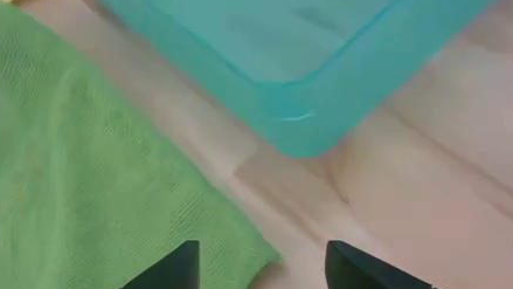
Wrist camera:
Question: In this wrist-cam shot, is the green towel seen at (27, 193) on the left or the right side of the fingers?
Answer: left

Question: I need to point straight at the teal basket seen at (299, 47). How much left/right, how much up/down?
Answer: 31 millimetres to the right; 56 millimetres up

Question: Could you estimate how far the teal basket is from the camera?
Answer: 216 millimetres

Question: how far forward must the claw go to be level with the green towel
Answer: 115 millimetres

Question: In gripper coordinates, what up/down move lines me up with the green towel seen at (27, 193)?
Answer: 26 millimetres down

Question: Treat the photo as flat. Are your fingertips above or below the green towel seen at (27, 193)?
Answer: below

